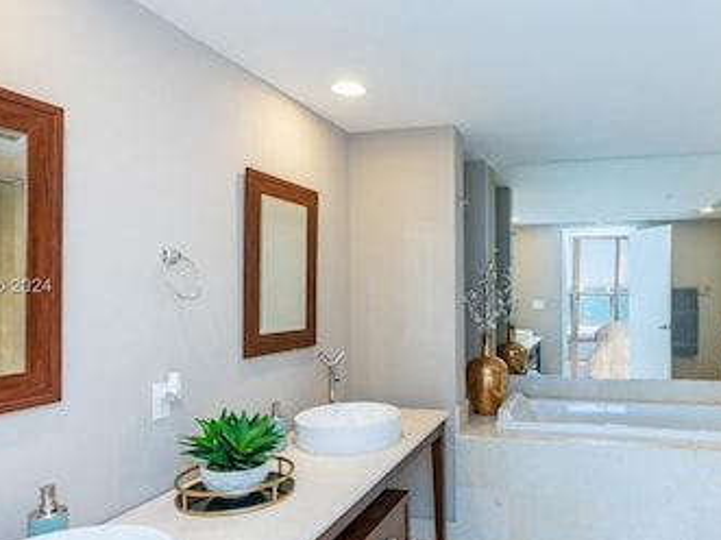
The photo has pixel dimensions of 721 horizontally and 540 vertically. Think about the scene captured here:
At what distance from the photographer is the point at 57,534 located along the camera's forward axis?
1366 mm

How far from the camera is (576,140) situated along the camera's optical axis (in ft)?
9.99

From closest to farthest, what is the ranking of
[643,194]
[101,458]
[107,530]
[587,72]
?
[107,530] < [101,458] < [587,72] < [643,194]

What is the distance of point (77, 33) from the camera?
5.57 ft

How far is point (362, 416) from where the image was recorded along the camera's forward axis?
8.24ft

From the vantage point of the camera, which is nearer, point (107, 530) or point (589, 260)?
point (107, 530)

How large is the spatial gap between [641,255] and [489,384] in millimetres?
1421

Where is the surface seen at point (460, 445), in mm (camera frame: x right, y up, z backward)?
(561, -946, -2897)

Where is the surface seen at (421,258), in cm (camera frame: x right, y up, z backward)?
(36, 6, -297)

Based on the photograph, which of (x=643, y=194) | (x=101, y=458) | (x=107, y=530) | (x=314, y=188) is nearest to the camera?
(x=107, y=530)

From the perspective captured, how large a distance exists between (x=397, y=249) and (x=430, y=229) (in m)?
0.22

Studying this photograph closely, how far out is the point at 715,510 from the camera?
2.39m

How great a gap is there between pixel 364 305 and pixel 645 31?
1.93 m

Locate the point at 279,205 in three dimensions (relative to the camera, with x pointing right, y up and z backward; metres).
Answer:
(-0.31, 0.27, -2.51)

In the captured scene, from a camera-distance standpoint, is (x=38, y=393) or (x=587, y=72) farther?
(x=587, y=72)

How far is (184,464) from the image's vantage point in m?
2.00

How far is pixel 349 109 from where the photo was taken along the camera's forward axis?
2.76 meters

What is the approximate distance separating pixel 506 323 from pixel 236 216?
7.19 feet

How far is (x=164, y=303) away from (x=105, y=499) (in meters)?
0.59

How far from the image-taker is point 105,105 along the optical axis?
5.79 ft

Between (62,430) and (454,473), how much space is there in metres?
1.94

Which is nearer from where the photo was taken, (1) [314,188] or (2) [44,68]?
(2) [44,68]

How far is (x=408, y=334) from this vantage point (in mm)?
2997
